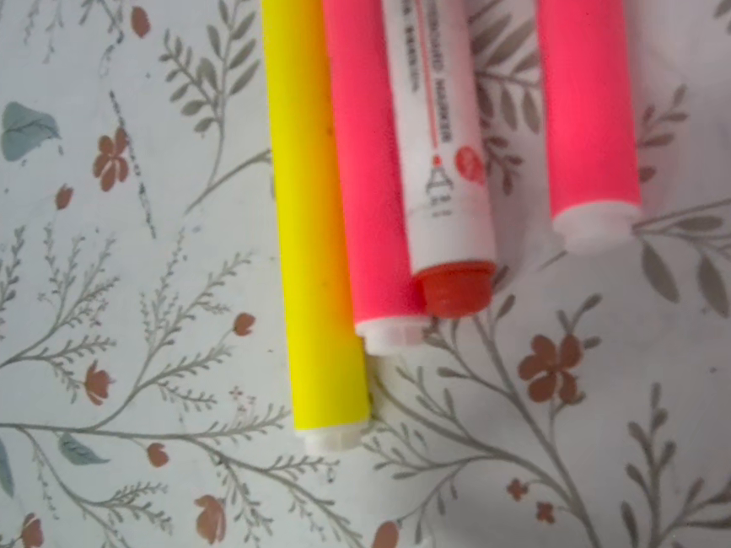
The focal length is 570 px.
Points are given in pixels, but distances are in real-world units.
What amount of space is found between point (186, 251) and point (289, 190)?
0.05m

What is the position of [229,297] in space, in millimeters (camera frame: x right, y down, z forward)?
(-32, 6, 154)

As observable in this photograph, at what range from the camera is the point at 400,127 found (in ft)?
0.36

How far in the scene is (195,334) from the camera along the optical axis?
0.16 meters

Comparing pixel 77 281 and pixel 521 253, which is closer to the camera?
pixel 521 253

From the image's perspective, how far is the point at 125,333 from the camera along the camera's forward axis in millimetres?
176

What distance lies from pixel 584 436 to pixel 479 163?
5.1 cm

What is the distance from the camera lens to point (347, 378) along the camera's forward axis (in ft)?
0.39

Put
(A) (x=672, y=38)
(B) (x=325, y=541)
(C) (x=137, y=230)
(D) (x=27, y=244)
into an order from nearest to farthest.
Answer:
(A) (x=672, y=38) → (B) (x=325, y=541) → (C) (x=137, y=230) → (D) (x=27, y=244)

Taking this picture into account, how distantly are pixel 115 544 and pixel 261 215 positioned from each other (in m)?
0.10

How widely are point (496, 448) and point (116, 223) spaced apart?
129 mm

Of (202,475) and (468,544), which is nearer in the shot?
(468,544)

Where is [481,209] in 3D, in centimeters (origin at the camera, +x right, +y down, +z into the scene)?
(2.2, -1.1, 10.2)

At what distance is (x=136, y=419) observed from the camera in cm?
17.0

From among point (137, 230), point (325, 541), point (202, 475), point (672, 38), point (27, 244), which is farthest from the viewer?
point (27, 244)

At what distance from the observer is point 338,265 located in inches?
4.79

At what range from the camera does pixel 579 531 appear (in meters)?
0.10

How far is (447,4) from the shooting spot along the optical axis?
0.11 meters

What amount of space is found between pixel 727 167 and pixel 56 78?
196mm

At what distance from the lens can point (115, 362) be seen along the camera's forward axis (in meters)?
0.18

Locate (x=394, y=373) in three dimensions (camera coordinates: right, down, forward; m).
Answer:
(0.007, 0.021, 0.123)

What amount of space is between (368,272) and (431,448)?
0.04 metres

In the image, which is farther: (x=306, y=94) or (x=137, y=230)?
(x=137, y=230)
